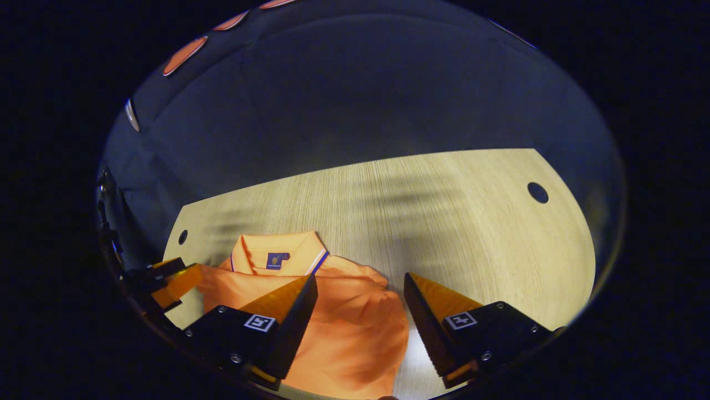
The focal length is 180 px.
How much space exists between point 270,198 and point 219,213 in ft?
0.55

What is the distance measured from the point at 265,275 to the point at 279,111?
27.5cm

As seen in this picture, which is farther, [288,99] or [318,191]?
[318,191]

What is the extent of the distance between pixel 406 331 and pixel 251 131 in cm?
38.7

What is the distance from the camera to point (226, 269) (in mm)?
230

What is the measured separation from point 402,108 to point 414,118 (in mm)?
29

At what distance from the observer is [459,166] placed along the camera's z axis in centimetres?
29.4

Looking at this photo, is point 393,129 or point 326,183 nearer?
point 393,129

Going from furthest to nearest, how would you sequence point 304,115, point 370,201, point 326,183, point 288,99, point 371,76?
point 326,183
point 370,201
point 304,115
point 288,99
point 371,76

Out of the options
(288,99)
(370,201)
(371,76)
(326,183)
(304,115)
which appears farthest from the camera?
(326,183)

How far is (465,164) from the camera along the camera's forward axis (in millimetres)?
295

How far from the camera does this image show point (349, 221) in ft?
0.87

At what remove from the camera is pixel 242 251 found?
24.5 cm

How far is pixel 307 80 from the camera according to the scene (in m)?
0.17

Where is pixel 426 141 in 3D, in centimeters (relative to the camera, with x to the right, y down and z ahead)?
(12.5, -12.6, 28.0)

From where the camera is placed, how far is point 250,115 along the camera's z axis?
0.21m

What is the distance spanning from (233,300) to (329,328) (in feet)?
0.52

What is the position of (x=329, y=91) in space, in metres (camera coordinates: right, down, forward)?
(-0.036, -0.172, 0.193)

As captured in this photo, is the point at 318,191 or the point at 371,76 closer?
the point at 371,76

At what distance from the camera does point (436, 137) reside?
10.59 inches

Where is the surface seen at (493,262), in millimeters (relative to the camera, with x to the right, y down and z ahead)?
(186, 88, 173)

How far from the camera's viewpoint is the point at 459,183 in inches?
10.61

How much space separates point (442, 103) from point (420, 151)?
11.9 centimetres
